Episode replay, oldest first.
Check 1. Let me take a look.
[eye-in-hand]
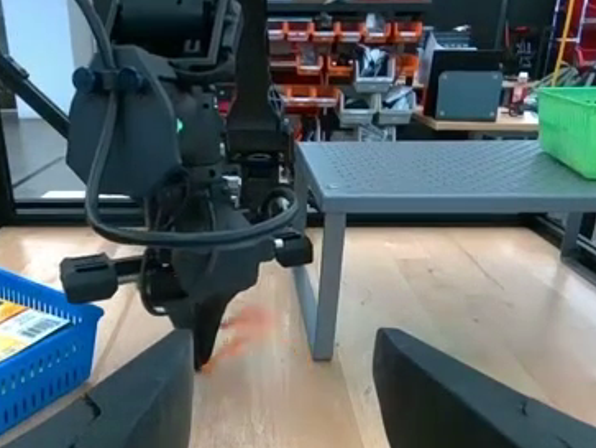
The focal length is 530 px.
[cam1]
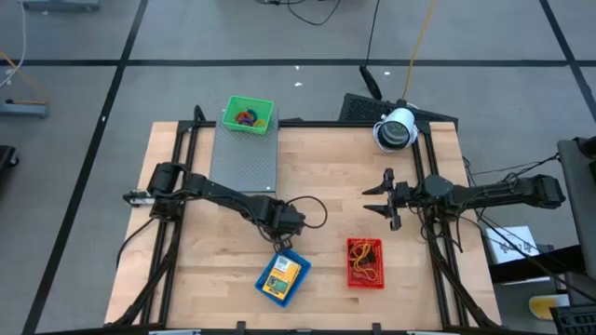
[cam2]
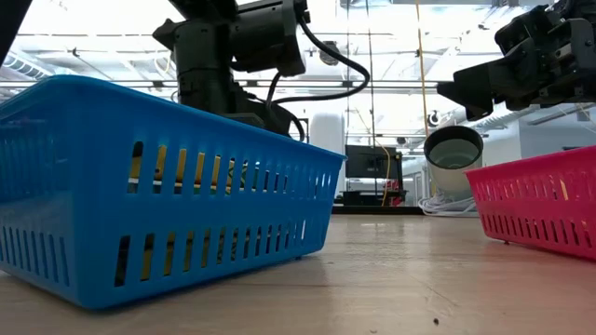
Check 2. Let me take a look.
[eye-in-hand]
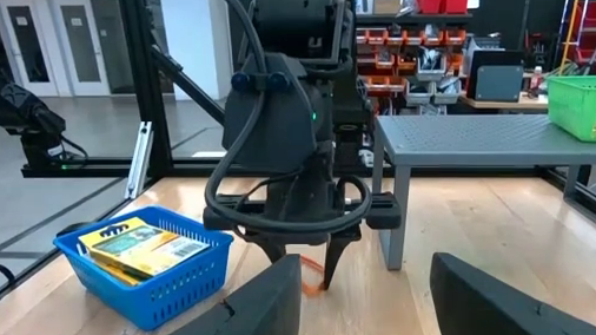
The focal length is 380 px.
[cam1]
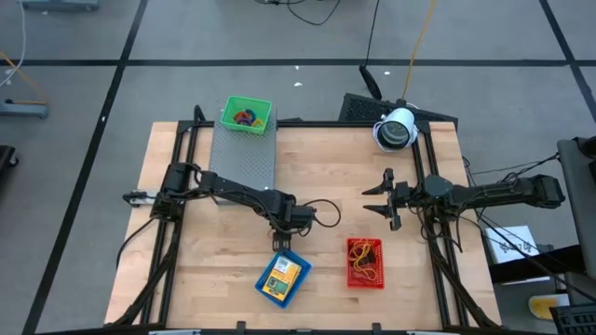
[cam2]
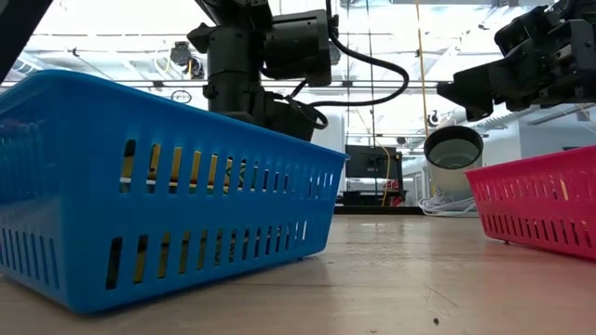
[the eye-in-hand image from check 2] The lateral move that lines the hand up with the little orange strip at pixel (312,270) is twenty-eight millimetres to the left.
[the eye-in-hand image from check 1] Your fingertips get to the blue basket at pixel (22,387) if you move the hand one hundred forty-seven millimetres to the left, one hundred forty-four millimetres down and one hundred ninety-eight millimetres forward.
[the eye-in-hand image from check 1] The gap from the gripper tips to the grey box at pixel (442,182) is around three hundred twenty-eight millimetres.
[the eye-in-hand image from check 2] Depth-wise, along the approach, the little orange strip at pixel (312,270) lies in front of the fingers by two hundred seventy-eight millimetres.
